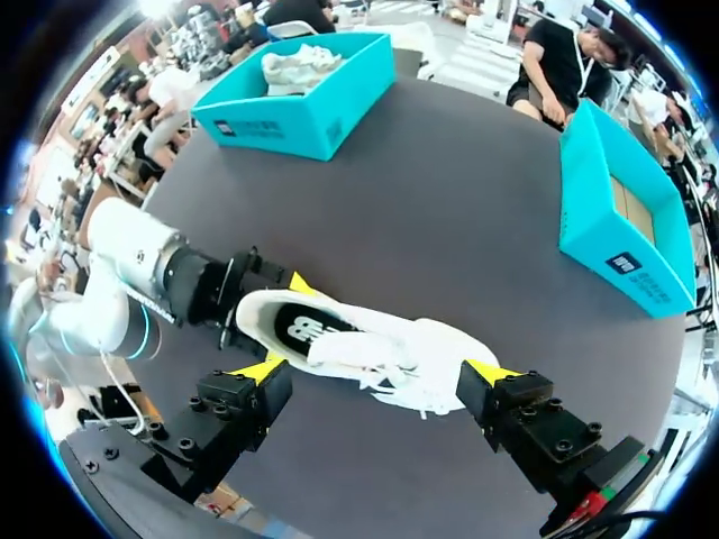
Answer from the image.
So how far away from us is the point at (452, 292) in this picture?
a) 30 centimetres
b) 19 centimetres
a)
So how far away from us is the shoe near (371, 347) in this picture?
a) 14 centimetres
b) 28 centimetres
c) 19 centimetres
c)
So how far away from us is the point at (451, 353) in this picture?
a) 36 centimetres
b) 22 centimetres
b)
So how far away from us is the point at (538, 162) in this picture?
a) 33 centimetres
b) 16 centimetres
a)
